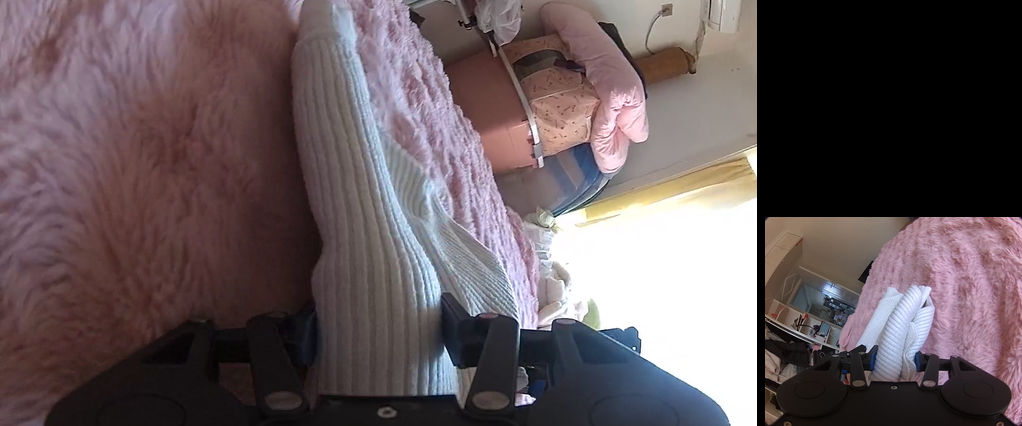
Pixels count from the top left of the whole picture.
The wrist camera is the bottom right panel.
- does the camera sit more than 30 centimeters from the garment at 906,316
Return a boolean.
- false
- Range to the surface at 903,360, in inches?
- roughly 4.3 inches
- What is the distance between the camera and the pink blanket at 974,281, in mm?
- roughly 151 millimeters
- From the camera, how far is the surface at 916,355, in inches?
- roughly 4.2 inches
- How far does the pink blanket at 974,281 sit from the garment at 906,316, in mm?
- roughly 133 millimeters
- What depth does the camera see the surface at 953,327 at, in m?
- roughly 0.164 meters
